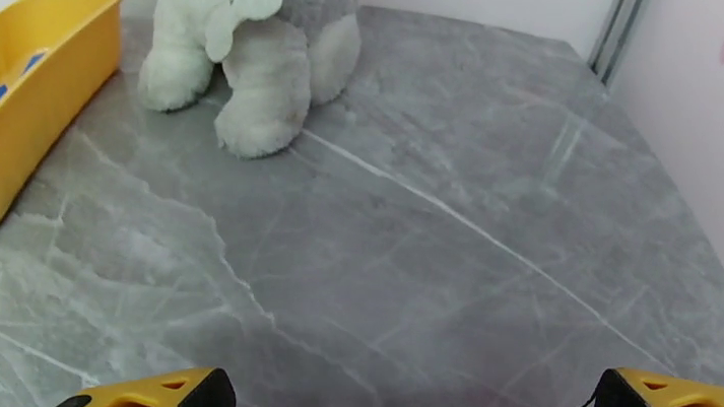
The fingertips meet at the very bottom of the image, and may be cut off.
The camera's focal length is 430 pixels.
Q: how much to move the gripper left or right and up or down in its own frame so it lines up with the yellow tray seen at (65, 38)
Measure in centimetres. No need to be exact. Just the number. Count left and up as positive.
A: [21, 8]
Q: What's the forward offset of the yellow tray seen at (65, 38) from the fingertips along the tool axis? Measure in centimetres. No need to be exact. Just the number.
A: 14
